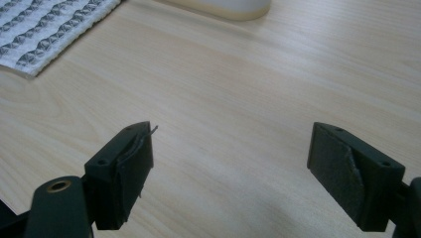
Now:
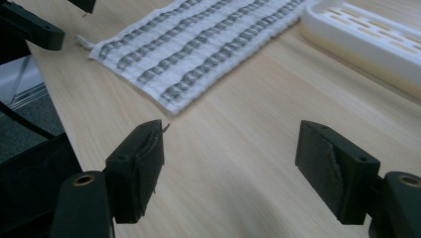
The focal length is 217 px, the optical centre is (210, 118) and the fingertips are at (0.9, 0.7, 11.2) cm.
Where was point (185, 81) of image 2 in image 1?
[41, 47]
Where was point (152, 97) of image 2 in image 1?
[8, 67]
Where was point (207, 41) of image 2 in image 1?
[60, 13]
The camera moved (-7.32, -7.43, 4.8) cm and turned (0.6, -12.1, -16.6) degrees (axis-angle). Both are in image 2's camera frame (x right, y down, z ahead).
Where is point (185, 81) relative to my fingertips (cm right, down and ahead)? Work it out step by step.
Match in image 1: (41, 47)
Lens distortion: small
With the camera's turn undone = (41, 47) rotated by (-0.6, 12.1, 16.6) degrees = (127, 24)
Parallax in x = 127 - 185 = -58 px
Pixels from centre = 127 - 210 = -83 px
Depth = (focal length * move right - pixels from centre * move ahead) / parallax = (217 * (-7.32) - (-83) * 4.8) / (-58) = (-1588.44 - (-398.4)) / (-58) = -1190.04 / (-58) = 20.5 cm
Right of the camera = (x - centre x) * depth / focal length = (185 - 210) * 20.5 / 217 = -2.4 cm
Down from the camera = (y - centre y) * depth / focal length = (81 - 118) * 20.5 / 217 = -3.5 cm
Offset = (right, down, depth) - fingertips = (-2.4, -3.5, 20.5) - (0.9, 0.7, 11.2) = (-3.3, -4.2, 9.3) cm
Is that point where the fingertips would close? no
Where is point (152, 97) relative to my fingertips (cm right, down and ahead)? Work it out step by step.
Match in image 1: (8, 67)
Lens distortion: small
With the camera's turn undone = (8, 67) rotated by (-0.6, 12.1, 16.6) degrees = (99, 35)
Parallax in y = 35 - 97 = -62 px
Pixels from centre = 35 - 118 = -83 px
Depth = (focal length * move down - pixels from centre * move ahead) / parallax = (217 * (-7.43) - (-83) * 4.8) / (-62) = (-1612.31 - (-398.4)) / (-62) = -1213.91 / (-62) = 19.6 cm
Right of the camera = (x - centre x) * depth / focal length = (152 - 210) * 19.6 / 217 = -5.2 cm
Down from the camera = (y - centre y) * depth / focal length = (97 - 118) * 19.6 / 217 = -1.9 cm
Offset = (right, down, depth) - fingertips = (-5.2, -1.9, 19.6) - (0.9, 0.7, 11.2) = (-6.1, -2.6, 8.4) cm
Is that point where the fingertips would close? no
